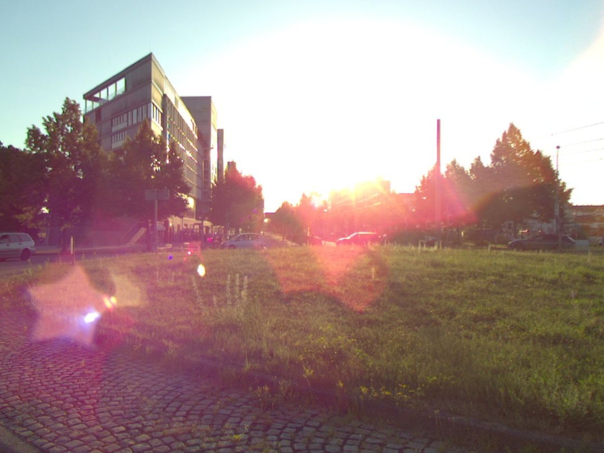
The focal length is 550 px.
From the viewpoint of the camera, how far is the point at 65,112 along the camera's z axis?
46.7 m

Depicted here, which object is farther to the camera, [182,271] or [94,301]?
[182,271]

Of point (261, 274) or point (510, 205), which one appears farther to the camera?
point (510, 205)

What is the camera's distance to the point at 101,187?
44.8m

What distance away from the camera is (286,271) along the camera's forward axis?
46.2 feet

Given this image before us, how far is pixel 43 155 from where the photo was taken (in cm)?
4376

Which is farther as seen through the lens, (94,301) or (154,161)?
(154,161)

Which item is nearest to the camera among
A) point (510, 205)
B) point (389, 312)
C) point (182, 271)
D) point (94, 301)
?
point (389, 312)

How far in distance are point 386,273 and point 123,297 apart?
648cm

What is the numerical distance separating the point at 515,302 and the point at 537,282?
10.2 ft

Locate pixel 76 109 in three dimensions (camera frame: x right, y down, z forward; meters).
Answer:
(-20.31, -10.30, 47.50)

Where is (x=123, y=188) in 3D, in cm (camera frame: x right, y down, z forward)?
(-1693, -357, 5056)

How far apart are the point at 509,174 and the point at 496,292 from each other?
64926 millimetres

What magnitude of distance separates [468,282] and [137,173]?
42715mm

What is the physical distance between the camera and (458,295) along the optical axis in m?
9.54

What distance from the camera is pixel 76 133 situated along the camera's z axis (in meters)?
46.4

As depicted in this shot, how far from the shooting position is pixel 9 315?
8439 mm

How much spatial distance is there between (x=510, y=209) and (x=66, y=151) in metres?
53.4

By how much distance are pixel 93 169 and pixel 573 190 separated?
2247 inches

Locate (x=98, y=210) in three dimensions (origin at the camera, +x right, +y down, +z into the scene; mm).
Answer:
(-17849, -1388, 46587)

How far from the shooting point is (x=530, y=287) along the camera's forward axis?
36.7 ft

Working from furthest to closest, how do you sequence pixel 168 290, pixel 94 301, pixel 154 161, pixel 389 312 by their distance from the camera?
pixel 154 161
pixel 168 290
pixel 94 301
pixel 389 312

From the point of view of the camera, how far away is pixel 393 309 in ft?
27.8
